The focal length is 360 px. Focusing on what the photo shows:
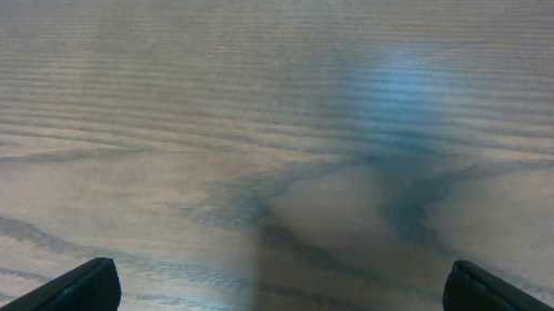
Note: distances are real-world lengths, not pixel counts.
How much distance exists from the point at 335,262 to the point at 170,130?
13.1 cm

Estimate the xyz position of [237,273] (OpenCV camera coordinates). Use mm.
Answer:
(-21, 64, 194)

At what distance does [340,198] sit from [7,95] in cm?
25.1

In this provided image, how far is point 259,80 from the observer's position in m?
0.240

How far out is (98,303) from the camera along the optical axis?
8.7 cm

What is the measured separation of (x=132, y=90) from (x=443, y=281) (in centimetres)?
22.6

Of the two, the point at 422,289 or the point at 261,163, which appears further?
the point at 261,163

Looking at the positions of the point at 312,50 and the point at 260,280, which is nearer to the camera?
the point at 260,280

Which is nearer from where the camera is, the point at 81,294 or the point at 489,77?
the point at 81,294

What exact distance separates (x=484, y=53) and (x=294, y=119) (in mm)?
131

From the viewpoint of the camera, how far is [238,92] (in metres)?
0.238

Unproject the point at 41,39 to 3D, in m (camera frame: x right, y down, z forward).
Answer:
(-0.186, -0.091, 0.277)

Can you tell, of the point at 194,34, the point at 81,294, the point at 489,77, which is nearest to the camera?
the point at 81,294

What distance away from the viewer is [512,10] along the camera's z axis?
0.238 meters

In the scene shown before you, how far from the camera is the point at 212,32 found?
0.260 m

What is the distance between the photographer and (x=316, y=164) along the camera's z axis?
0.696ft

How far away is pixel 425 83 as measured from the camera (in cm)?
22.4

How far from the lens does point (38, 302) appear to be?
2.67 inches

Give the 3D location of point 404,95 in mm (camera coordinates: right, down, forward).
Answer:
(80, -38, 223)

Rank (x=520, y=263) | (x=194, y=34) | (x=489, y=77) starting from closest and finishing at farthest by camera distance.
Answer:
(x=520, y=263), (x=489, y=77), (x=194, y=34)

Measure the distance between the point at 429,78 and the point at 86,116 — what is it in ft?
0.757

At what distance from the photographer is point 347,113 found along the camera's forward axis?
223 millimetres

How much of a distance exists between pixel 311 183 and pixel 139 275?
0.360 feet
